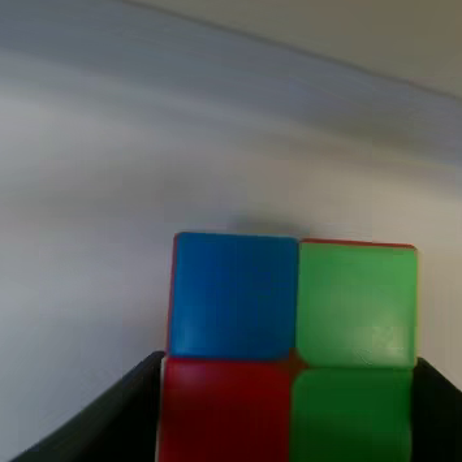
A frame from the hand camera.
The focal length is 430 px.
[request] Does the colourful puzzle cube located at (292, 306) lie closer than 40 mm to the tips of the claw? Reply YES or NO.
[reply] YES
